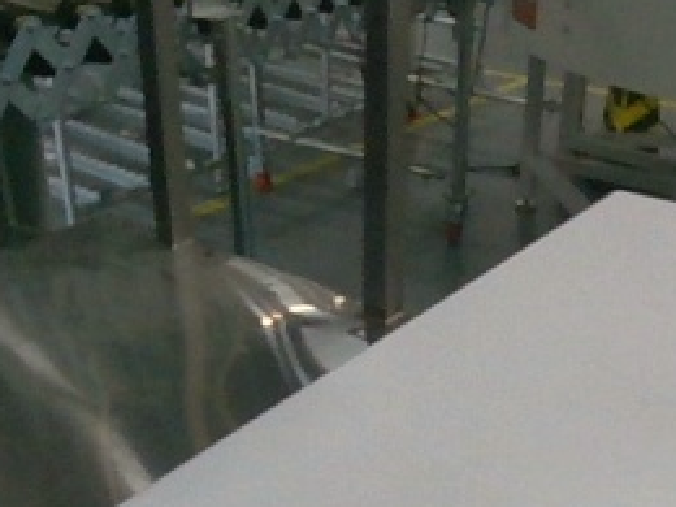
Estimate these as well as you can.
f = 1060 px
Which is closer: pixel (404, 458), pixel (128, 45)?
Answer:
Pixel (404, 458).
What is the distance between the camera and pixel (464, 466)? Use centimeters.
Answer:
58.0 centimeters.
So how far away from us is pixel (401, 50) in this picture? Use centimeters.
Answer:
121.7 centimeters.
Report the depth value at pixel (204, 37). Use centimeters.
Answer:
192.5 centimeters.
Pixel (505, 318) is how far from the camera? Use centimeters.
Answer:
75.8 centimeters.
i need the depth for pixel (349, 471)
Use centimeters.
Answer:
58.0 centimeters.
